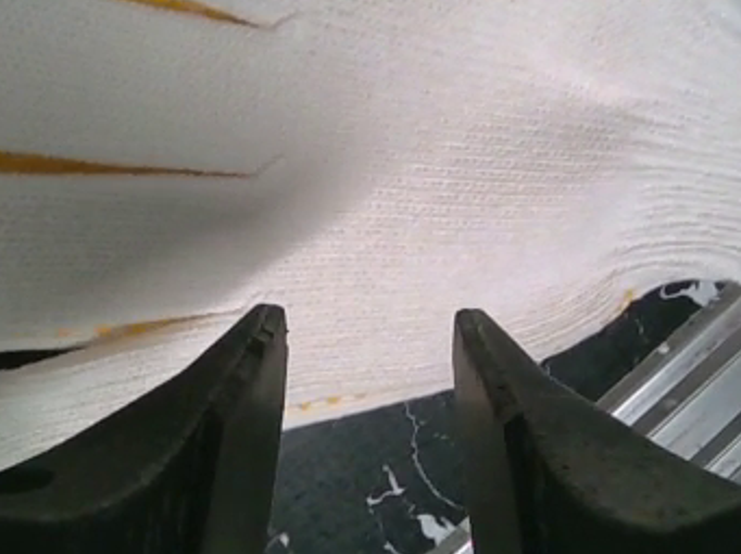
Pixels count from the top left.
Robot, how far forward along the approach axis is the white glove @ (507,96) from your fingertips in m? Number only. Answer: 0.062
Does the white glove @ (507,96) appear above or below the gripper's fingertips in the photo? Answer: above
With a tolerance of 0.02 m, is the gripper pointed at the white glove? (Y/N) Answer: N
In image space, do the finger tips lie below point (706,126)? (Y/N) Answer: Y
